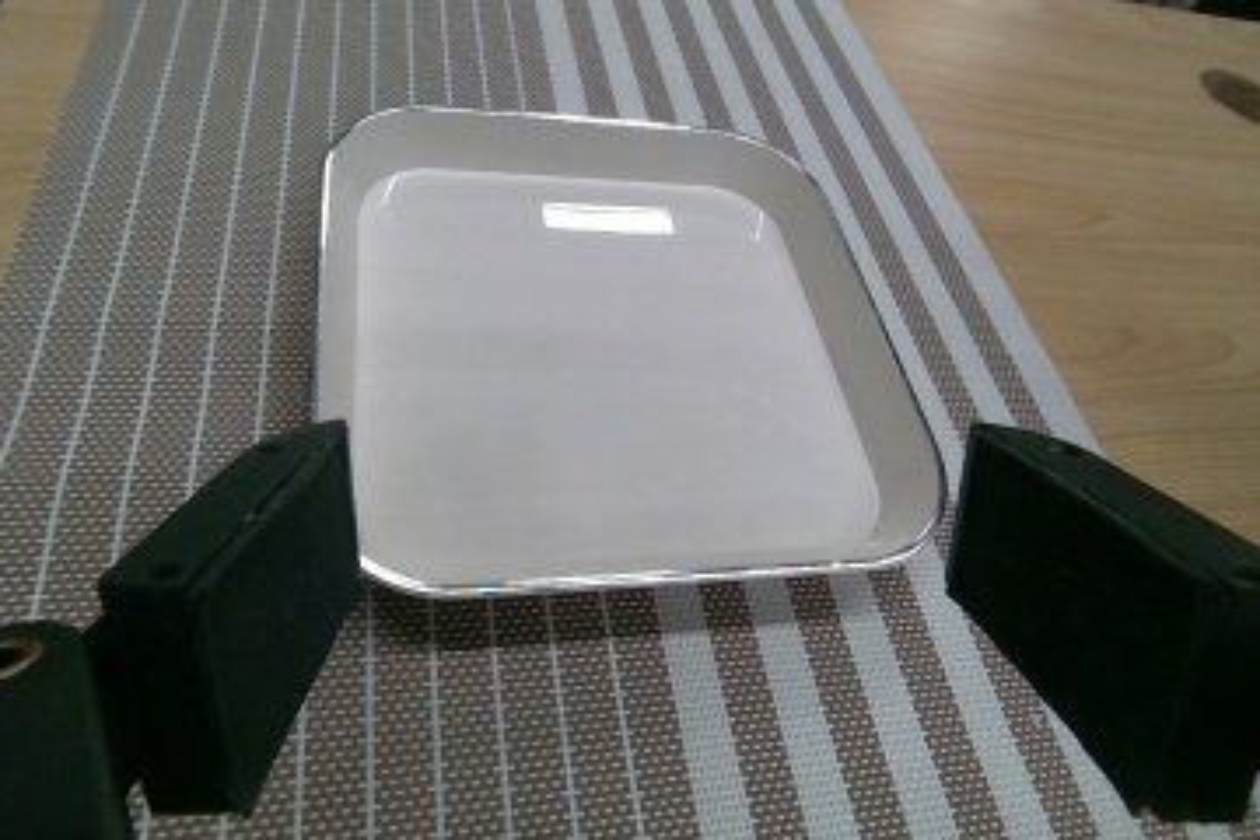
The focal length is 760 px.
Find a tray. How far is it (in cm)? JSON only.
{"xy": [600, 341], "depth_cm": 21.3}
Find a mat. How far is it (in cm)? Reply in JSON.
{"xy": [110, 316], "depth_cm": 18.7}
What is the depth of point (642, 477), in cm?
19.2
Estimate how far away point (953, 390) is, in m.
0.23
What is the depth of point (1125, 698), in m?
0.07
